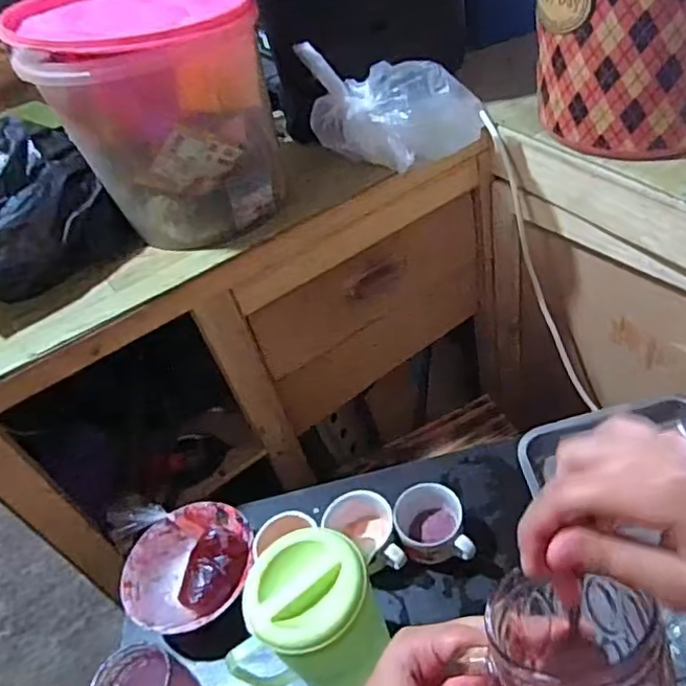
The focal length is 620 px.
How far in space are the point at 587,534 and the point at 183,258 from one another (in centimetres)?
66.6

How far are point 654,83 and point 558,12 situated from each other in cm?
14.1

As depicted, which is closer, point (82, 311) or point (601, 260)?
point (82, 311)

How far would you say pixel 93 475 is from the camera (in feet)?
3.048

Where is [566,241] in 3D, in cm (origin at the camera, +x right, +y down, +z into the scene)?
(34.3, -15.7, 90.4)

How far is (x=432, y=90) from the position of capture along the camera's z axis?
30.47 inches

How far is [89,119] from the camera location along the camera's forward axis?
696 mm

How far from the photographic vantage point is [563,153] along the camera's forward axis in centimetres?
80.0

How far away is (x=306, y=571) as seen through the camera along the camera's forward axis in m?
0.566

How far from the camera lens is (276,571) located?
0.573m

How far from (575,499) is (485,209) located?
823 millimetres

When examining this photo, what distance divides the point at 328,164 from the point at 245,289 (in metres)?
0.278

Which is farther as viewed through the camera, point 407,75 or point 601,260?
point 601,260

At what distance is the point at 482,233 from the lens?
3.350ft

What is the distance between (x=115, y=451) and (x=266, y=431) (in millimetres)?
213

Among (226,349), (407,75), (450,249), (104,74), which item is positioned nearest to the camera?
(104,74)

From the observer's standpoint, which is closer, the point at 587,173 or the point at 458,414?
the point at 587,173

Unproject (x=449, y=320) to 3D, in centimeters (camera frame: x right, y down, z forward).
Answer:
(20.0, -4.2, 112.9)

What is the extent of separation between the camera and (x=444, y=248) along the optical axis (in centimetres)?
102.8

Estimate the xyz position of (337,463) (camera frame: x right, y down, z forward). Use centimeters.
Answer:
(-0.6, 22.2, 114.4)

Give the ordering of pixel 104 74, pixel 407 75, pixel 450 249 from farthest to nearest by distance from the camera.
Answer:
pixel 450 249 > pixel 407 75 > pixel 104 74

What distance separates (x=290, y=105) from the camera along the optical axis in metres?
0.924

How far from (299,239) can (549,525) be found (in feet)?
2.170
